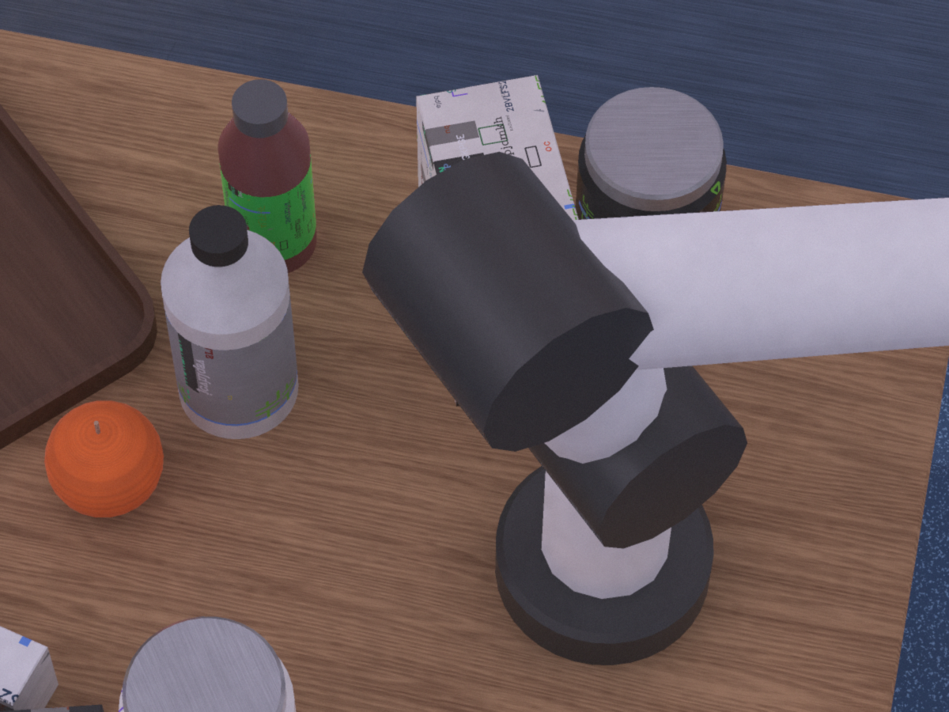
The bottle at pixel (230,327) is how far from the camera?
1.49 metres
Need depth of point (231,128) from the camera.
1.56 metres
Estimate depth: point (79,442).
1.52 metres
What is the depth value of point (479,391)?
1.20 metres
